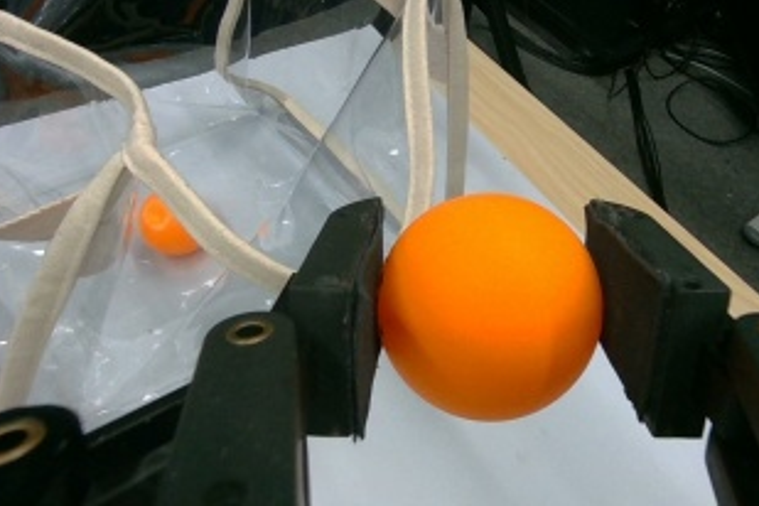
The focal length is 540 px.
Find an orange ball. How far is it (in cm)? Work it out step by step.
Position in the image: (165, 234)
Edges: (143, 208), (182, 255)
Size in the image = sqrt((182 - 143)**2 + (255 - 208)**2) = 61 px
True size ~ 3.6 cm
Distance from the camera = focal length * true size / size in the image = 540 * 3.6 / 61 = 31.9 cm
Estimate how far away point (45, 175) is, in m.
0.354
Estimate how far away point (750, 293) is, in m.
0.410
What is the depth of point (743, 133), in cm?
154.3
